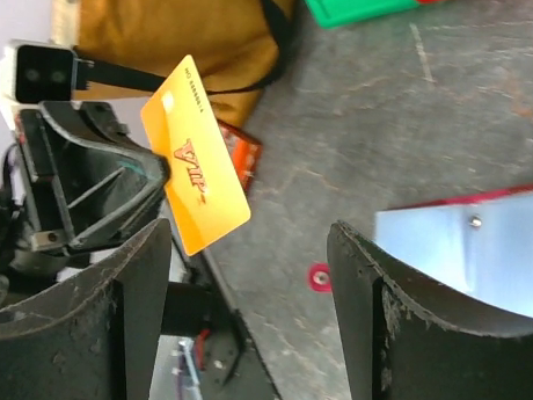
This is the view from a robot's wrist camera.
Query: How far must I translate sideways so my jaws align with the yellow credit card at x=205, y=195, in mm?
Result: 20 mm to the left.
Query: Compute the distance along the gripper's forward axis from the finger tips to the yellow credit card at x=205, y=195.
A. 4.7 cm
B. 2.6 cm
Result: A
